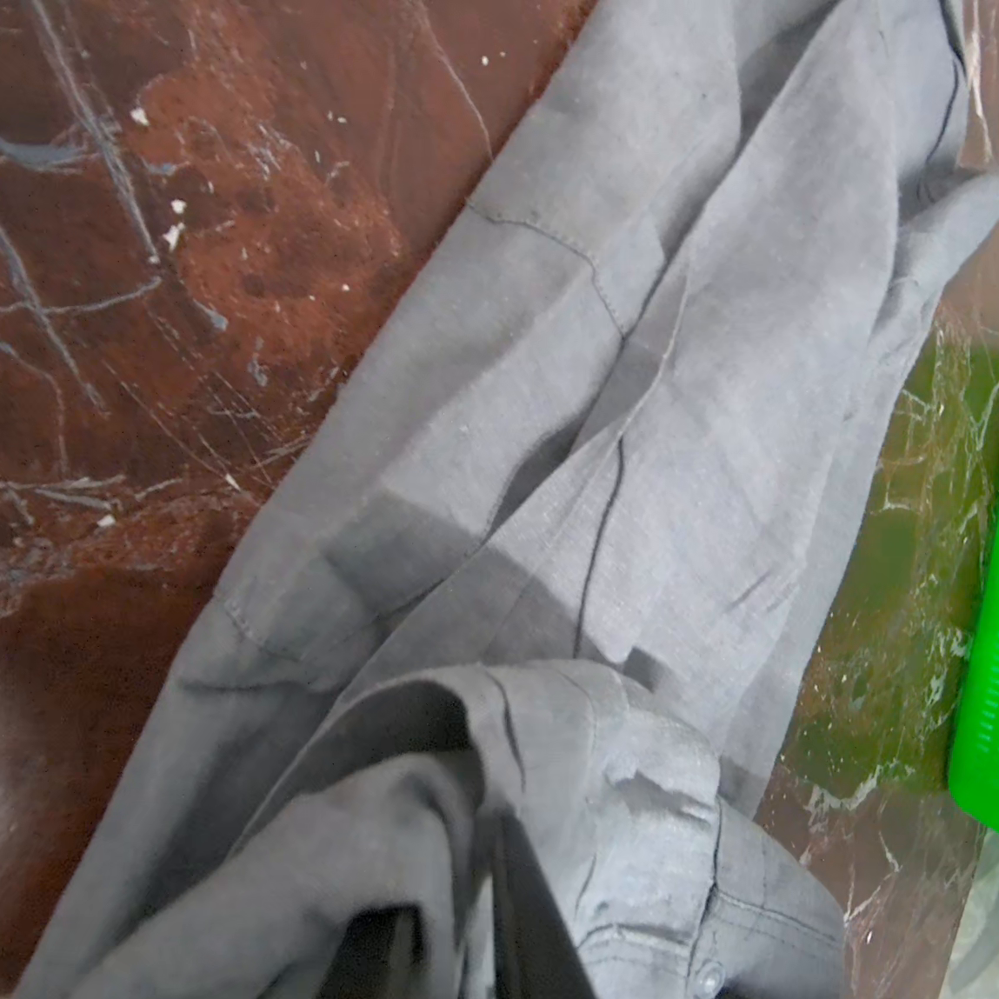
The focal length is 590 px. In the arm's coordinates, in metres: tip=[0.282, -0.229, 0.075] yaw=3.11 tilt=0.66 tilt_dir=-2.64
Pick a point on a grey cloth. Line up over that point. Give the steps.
Grey cloth: at (519, 606)
Spot straight below the gripper: (324, 716)
Gap right in the image ≈ 0.044 m
Gap up in the image ≈ 0.022 m
Image right, in the arm's axes = (cos(yaw), sin(yaw)) = (cos(3.11), sin(3.11)) = (-1.000, 0.032)
Image up, in the arm's axes = (-sin(yaw), cos(yaw)) = (-0.032, -1.000)
Move = gap right × image right + gap up × image up = 0.044 × (-1.000, 0.032) + 0.022 × (-0.032, -1.000) = (-0.045, -0.021) m
New position = tip + move = (0.282, -0.229) + (-0.045, -0.021) = (0.237, -0.250) m
Distance to move = √((-0.045)² + (-0.021)²) = 0.050 m
Lined up before moving (within 0.02 m)? 0.050 ≥ 0.02, so no
